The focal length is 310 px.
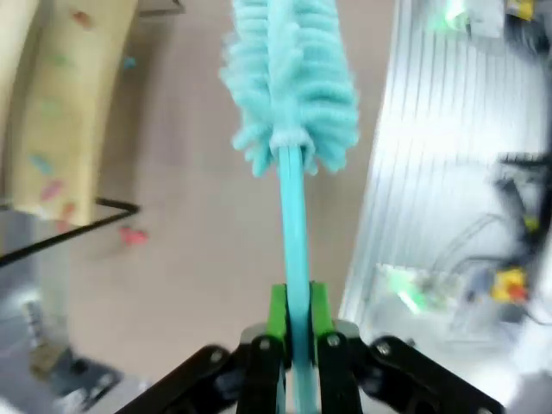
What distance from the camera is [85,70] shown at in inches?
13.86

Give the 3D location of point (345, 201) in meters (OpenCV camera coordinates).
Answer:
(0.110, -0.018, 0.516)

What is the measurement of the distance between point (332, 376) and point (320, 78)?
4.44 inches

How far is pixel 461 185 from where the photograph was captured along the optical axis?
0.634 meters

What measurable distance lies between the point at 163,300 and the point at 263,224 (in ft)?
0.833

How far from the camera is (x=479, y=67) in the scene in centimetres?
58.5

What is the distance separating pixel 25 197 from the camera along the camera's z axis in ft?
1.270

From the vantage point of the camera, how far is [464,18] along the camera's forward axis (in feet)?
1.754

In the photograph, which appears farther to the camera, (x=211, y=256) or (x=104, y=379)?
(x=104, y=379)

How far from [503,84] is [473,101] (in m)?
0.113

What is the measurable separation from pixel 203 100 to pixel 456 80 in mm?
556

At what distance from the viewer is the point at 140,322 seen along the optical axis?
0.582m

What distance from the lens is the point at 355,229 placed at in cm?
52.3

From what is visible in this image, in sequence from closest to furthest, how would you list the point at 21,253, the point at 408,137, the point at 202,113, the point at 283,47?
1. the point at 283,47
2. the point at 21,253
3. the point at 202,113
4. the point at 408,137

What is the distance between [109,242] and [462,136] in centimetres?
79.1

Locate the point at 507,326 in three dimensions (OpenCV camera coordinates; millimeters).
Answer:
(629, 315, 662)

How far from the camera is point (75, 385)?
1.258 m

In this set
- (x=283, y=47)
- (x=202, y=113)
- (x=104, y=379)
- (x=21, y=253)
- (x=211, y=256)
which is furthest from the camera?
(x=104, y=379)

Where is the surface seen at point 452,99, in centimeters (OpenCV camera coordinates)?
(39.2, -25.6, 60.5)

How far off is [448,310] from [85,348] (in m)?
0.862

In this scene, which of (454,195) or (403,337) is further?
(454,195)

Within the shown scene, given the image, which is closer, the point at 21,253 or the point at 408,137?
the point at 21,253

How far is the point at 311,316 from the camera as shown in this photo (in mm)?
122
